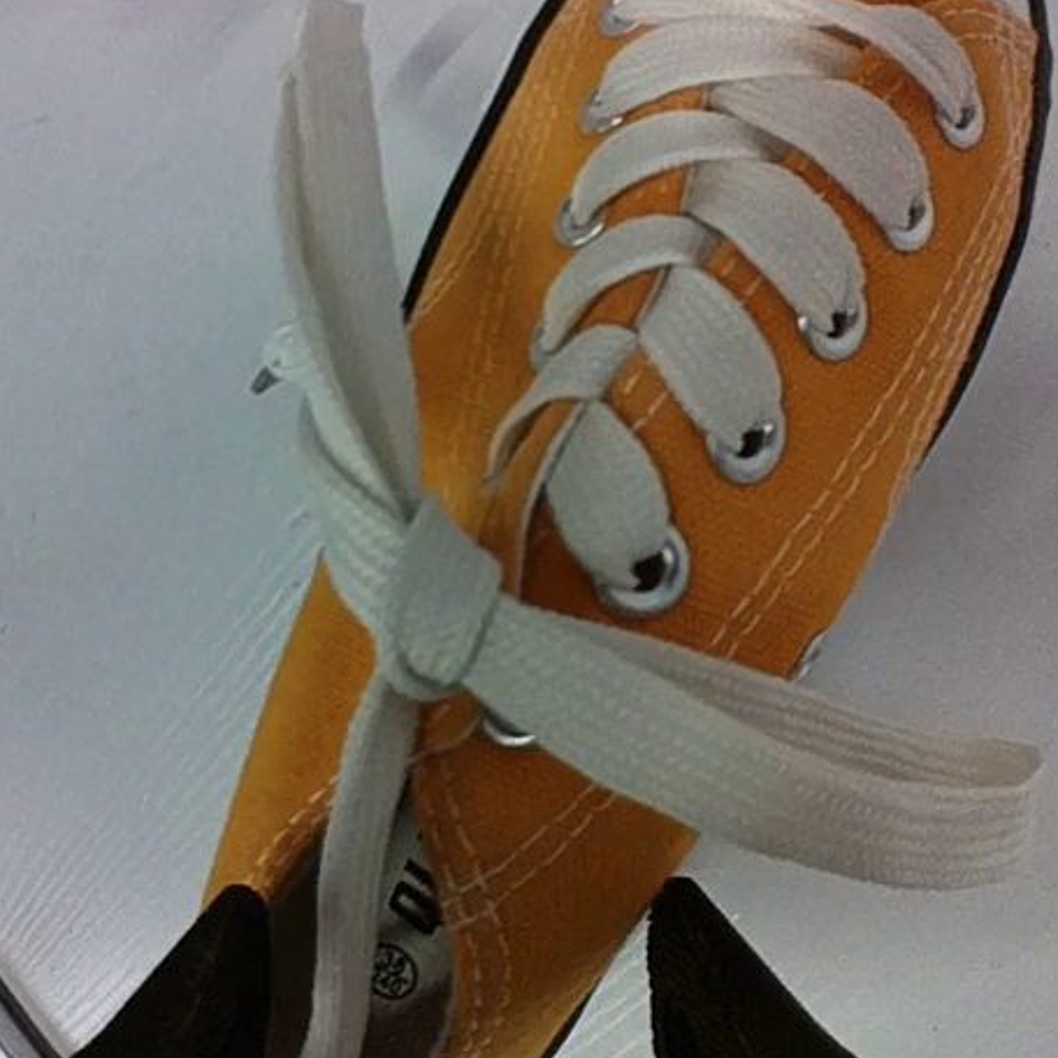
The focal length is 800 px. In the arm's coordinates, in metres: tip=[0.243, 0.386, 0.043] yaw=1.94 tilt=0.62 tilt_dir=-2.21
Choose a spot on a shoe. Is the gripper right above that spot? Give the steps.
Shoe: pixel (609, 476)
Where the gripper would land: (479, 914)
Gap right in the picture ≈ 0.020 m
Gap up in the picture ≈ 0.054 m
Picture right, in the arm's axes = (cos(yaw), sin(yaw)) = (cos(1.94), sin(1.94)) = (-0.361, 0.933)
Picture up, in the arm's axes = (-sin(yaw), cos(yaw)) = (-0.933, -0.361)
Move = gap right * picture right + gap up * picture up = 0.020 * (-0.361, 0.933) + 0.054 * (-0.933, -0.361) = (-0.058, -0.001) m
Goal = tip + move = (0.243, 0.386) + (-0.058, -0.001) = (0.185, 0.385) m
Length of the move = sqrt((-0.058)^2 + (-0.001)^2) = 0.058 m
Lined up (within 0.02 m)? 0.058 >= 0.02, so no
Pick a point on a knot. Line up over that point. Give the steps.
Knot: pixel (444, 581)
Where the gripper would land: (479, 914)
Gap right in the picture ≈ 0.008 m (measured parallel to the ground, though from here the point appears left of the landing spot)
Gap up in the picture ≈ 0.044 m
Picture right, in the arm's axes = (cos(yaw), sin(yaw)) = (cos(1.94), sin(1.94)) = (-0.361, 0.933)
Picture up, in the arm's axes = (-sin(yaw), cos(yaw)) = (-0.933, -0.361)
Move = gap right * picture right + gap up * picture up = 0.008 * (-0.361, 0.933) + 0.044 * (-0.933, -0.361) = (-0.044, -0.008) m
Goal = tip + move = (0.243, 0.386) + (-0.044, -0.008) = (0.199, 0.378) m
Length of the move = sqrt((-0.044)^2 + (-0.008)^2) = 0.045 m
Lined up already (within 0.02 m)? 0.045 >= 0.02, so no
